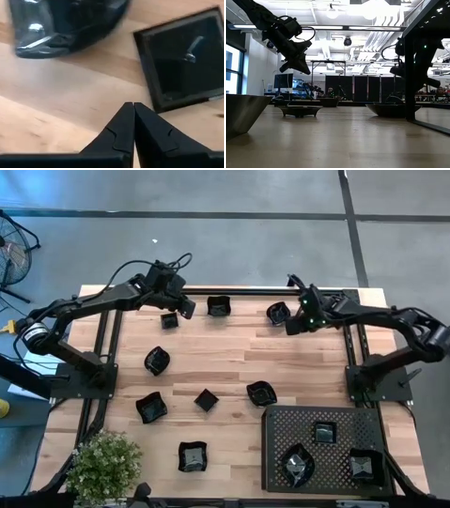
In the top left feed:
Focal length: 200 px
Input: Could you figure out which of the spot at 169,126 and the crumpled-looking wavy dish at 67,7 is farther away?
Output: The crumpled-looking wavy dish at 67,7
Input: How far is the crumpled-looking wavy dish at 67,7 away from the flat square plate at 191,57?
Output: 9.2 cm
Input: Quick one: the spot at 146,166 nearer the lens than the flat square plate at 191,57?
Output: Yep
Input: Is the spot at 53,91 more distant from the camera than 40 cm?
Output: Nope
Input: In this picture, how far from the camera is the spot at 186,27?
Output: 13.7 cm
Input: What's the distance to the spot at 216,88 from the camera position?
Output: 13.4 cm
